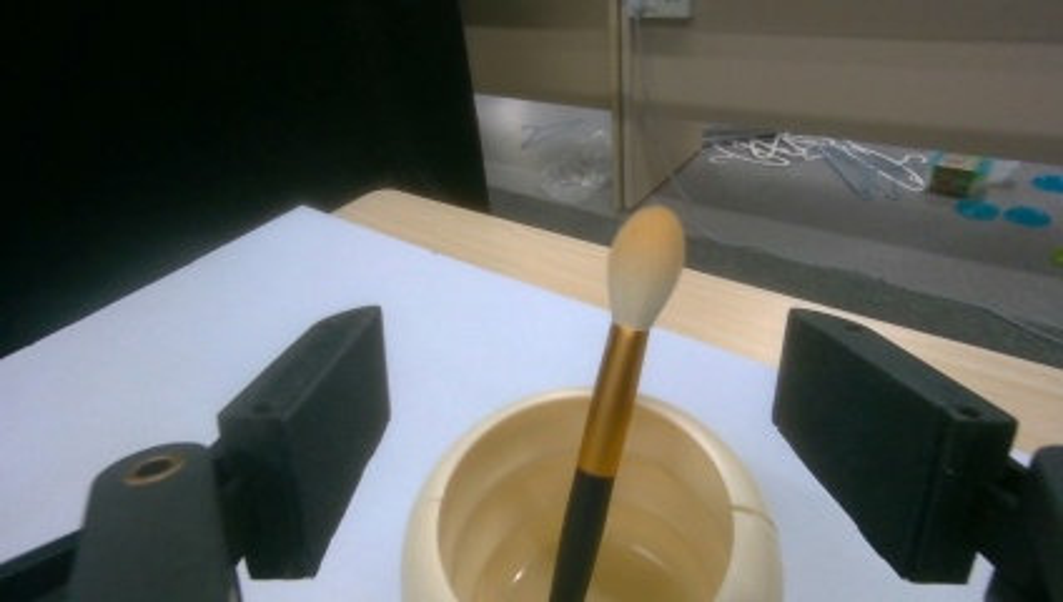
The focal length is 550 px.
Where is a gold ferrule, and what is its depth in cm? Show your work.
Location: (625, 347)
Edge pixels: (594, 475), (631, 329)
Size in pixels = sqrt((631 - 594)^2 + (475 - 329)^2) = 151 px
Actual size ≈ 4.5 cm
Depth = focal length * actual size / size in pixels = 550 * 4.5 / 151 = 16.4 cm
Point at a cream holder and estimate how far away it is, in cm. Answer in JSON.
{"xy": [693, 540], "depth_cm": 19.3}
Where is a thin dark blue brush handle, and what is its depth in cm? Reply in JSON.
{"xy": [592, 487], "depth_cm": 16.2}
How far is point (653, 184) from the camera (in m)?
1.928
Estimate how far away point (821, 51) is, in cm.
129.0
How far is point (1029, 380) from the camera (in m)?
0.311
